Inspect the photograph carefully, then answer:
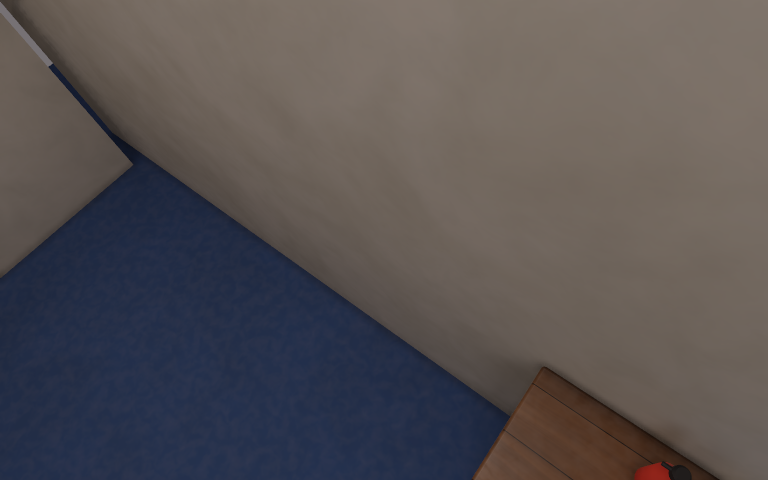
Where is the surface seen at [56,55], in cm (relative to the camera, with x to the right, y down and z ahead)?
(-152.7, -86.0, 229.5)

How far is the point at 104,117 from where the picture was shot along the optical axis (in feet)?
8.935

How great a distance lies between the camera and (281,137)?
1264 mm

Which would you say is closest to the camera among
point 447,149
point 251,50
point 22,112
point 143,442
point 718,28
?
point 718,28

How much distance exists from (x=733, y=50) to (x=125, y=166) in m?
2.926

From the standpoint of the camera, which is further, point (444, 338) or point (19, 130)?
point (19, 130)

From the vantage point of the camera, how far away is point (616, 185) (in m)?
0.641

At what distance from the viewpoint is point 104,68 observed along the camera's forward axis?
6.237ft

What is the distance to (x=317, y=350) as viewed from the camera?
7.028 feet

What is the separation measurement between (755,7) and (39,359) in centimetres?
274.8

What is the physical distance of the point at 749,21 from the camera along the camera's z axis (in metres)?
0.407

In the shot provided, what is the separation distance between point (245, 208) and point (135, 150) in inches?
44.77

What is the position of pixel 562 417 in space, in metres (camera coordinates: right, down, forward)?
(0.439, 0.437, 1.212)

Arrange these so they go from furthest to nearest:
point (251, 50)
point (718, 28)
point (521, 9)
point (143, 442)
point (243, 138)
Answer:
point (143, 442), point (243, 138), point (251, 50), point (521, 9), point (718, 28)

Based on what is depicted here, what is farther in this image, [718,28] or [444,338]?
[444,338]

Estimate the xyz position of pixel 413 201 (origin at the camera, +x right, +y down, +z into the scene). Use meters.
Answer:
(0.063, -0.083, 1.055)

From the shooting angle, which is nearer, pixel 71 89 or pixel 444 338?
pixel 444 338

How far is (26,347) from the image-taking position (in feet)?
7.536

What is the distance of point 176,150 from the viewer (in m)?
2.179

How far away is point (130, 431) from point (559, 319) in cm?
186.5

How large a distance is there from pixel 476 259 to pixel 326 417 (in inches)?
48.40

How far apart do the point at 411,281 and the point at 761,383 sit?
34.26 inches

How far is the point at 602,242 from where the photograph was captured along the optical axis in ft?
2.454
